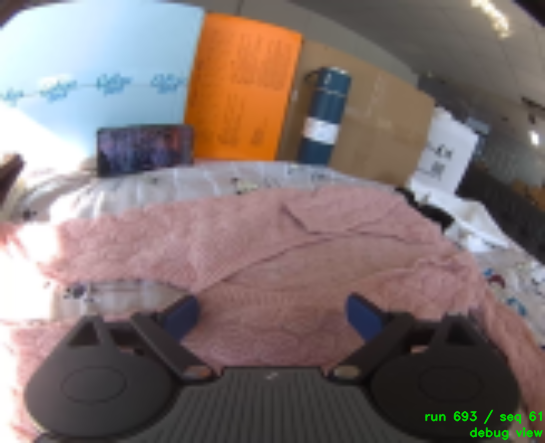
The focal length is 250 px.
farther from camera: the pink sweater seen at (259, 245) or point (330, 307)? the pink sweater seen at (259, 245)
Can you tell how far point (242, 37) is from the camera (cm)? Close to 34.9 centimetres.
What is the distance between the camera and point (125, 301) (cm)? Roughly 13.7 centimetres.
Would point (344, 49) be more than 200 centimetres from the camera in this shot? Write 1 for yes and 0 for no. 1
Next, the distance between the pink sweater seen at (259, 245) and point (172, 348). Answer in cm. I get 14.1 centimetres.
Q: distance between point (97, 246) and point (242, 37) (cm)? That's roughly 41.1 centimetres.
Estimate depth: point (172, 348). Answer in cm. 7.0 centimetres from the camera.
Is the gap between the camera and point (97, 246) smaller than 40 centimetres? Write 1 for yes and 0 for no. 1
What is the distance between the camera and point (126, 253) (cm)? About 16.6 centimetres from the camera.
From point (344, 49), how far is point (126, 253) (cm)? Looks like 505.6 centimetres.
